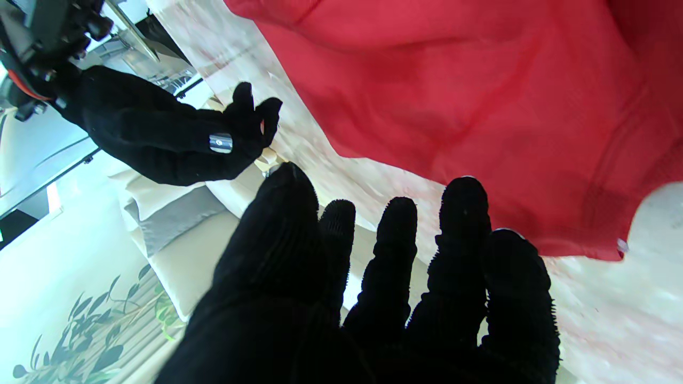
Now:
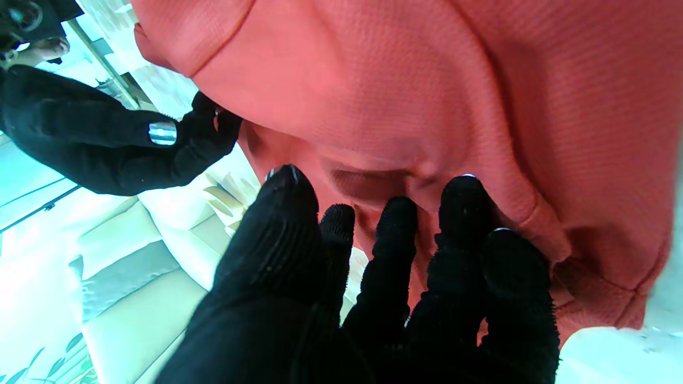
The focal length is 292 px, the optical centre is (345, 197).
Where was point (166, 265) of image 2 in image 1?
[213, 207]
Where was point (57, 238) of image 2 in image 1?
[109, 185]
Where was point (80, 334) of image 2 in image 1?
[148, 265]
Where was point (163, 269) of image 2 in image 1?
[211, 211]
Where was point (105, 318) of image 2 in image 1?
[167, 252]
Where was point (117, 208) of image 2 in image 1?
hidden
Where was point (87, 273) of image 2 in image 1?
[143, 215]
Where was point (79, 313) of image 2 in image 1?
[143, 248]
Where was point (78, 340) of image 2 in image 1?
[147, 270]
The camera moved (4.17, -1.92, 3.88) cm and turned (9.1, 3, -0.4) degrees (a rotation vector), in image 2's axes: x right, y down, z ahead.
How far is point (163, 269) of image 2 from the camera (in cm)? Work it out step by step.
Same point in image 1: (211, 211)
Lens distortion: small
Corrected for the turn = (211, 211) rotated by (-9.1, -3, 0.4) degrees = (189, 258)
Disparity in x = 189 - 163 = 26 px
Pixels from centre = 189 - 345 = -156 px
Depth = (focal length × move right - pixels from centre × move ahead) / disparity = (292 × 4.17 - (-156) × 3.88) / 26 = (1217.64 - (-605.28)) / 26 = 1822.92 / 26 = 70.1 cm
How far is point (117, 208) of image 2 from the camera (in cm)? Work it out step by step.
Same point in image 1: hidden, so can't triangulate
Estimated depth ≈ 91.5 cm
